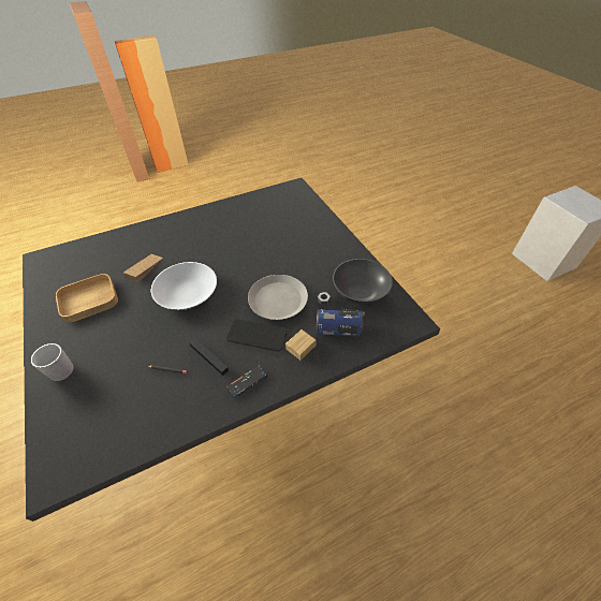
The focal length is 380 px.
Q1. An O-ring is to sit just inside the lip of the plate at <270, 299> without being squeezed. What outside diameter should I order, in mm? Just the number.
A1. 171

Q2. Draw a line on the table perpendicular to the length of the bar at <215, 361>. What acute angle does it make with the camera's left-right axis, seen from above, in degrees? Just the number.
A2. 48

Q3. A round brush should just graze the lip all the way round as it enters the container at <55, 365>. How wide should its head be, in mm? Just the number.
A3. 62

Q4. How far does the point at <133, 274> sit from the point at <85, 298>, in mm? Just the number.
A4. 152

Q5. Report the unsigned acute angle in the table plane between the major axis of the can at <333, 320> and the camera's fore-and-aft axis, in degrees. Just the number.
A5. 85

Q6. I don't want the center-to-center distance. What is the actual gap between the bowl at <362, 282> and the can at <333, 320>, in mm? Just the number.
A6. 36

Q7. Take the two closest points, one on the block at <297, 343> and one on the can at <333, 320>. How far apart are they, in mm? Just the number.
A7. 19

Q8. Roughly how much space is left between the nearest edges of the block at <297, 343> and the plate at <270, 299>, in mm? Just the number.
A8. 56

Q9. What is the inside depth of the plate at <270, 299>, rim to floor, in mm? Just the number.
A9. 15

